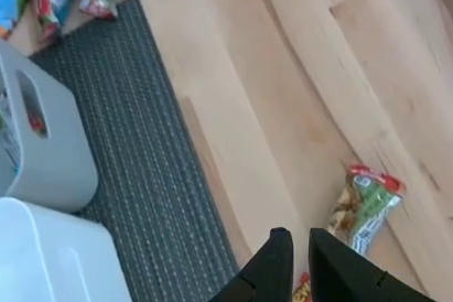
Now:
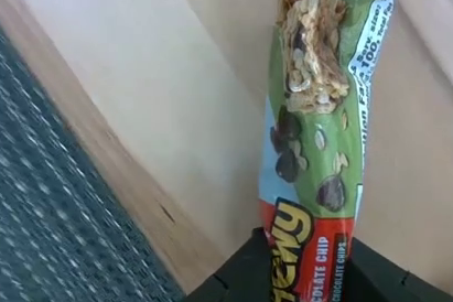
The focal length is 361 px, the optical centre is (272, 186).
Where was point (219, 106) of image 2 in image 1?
[290, 230]
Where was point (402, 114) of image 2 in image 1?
[372, 249]
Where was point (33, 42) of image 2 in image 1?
[218, 189]
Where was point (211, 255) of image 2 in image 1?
hidden
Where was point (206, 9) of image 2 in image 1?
[292, 188]
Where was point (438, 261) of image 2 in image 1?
out of view
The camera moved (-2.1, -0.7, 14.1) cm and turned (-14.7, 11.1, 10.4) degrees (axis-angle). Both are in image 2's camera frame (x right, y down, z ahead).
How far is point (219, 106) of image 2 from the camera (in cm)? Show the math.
Same point in image 1: (290, 230)
Lens distortion: small
Without the rotation = (290, 230) rotated by (14.7, -11.1, -10.4) degrees = (219, 139)
Disparity in y = 139 − 106 = 33 px
Pixels from centre = 139 − 186 = -47 px
Depth = (focal length × move down − pixels from centre × move ahead) ÷ disparity = (361 × (-0.7) − (-47) × 14.1) ÷ 33 = (-252.7 − (-662.7)) ÷ 33 = 410 ÷ 33 = 12.4 cm
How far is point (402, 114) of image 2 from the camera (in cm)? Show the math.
Same point in image 1: (372, 249)
Lens distortion: small
Without the rotation = (372, 249) rotated by (14.7, -11.1, -10.4) degrees = (300, 143)
Disparity in x = 300 − 402 = -102 px
Pixels from centre = 300 − 272 = 28 px
Depth = (focal length × move right − pixels from centre × move ahead) ÷ disparity = (361 × (-2.1) − 28 × 14.1) ÷ (-102) = (-758.1 − 394.8) ÷ (-102) = -1152.9 ÷ (-102) = 11.3 cm
